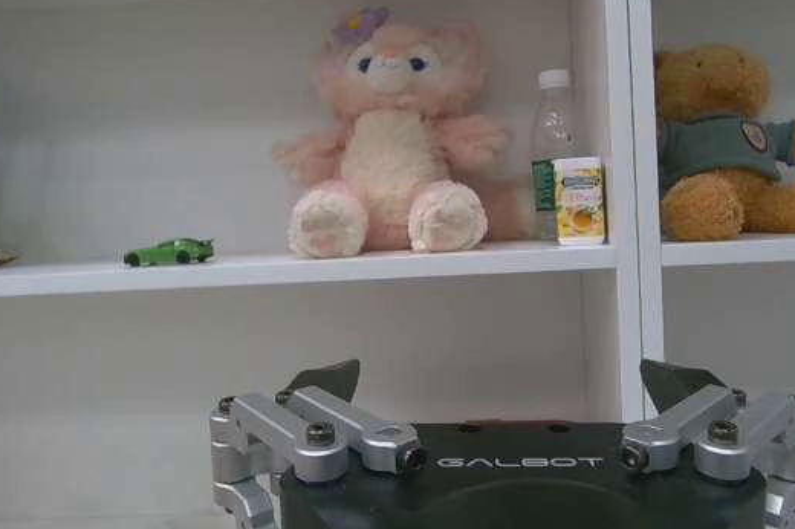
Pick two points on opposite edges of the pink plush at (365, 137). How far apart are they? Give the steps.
Physical size ~ 22.6 cm
Opposite edges: (276, 151), (488, 118)
Size in the image = sqrt((488 - 276)**2 + (151 - 118)**2) = 215 px
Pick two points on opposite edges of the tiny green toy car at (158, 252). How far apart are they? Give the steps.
Physical size ~ 8.1 cm
Opposite edges: (125, 254), (212, 249)
Size in the image = sqrt((212 - 125)**2 + (254 - 249)**2) = 87 px
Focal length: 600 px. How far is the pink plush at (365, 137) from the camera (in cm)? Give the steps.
Depth = focal length * physical size / size in the image = 600 * 22.6 / 215 = 63.1 cm
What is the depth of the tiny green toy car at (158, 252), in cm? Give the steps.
Depth = focal length * physical size / size in the image = 600 * 8.1 / 87 = 55.9 cm
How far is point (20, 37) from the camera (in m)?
0.77
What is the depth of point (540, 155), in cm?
63.0
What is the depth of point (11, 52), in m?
0.77
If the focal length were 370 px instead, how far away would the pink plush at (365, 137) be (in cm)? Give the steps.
Depth = focal length * physical size / size in the image = 370 * 22.6 / 215 = 38.9 cm
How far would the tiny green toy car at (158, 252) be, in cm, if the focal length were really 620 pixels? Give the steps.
Depth = focal length * physical size / size in the image = 620 * 8.1 / 87 = 57.7 cm
